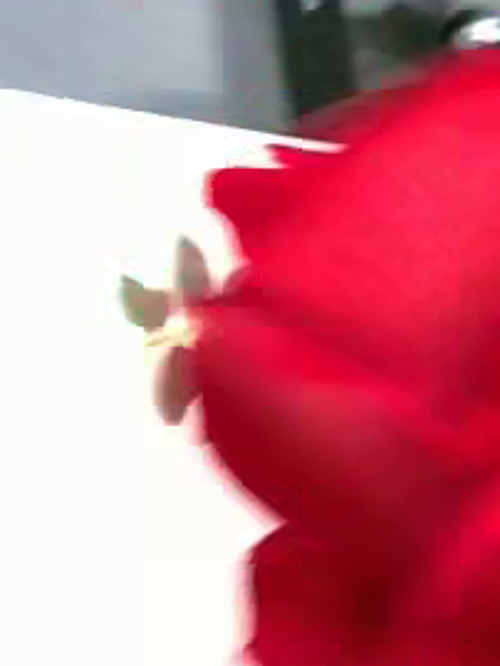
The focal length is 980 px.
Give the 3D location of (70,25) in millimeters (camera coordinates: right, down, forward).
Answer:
(-309, -531, 1674)

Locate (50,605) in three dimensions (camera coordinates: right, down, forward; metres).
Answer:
(-0.095, 0.130, 0.462)

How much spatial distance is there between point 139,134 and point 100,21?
1236 mm

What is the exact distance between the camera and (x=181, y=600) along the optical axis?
1.717 ft

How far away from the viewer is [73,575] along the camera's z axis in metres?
0.476

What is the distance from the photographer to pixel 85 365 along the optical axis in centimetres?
51.7

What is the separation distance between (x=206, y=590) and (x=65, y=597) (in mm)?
96

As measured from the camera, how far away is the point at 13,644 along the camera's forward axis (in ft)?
1.452

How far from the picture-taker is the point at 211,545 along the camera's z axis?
55.1 centimetres

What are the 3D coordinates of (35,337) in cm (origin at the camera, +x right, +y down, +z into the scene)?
(-10.9, 0.2, 49.7)

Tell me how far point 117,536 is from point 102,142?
228 mm

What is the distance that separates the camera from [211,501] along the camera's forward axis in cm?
56.0

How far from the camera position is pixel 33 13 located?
162.2cm

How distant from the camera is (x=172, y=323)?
571 millimetres

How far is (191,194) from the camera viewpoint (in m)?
0.617
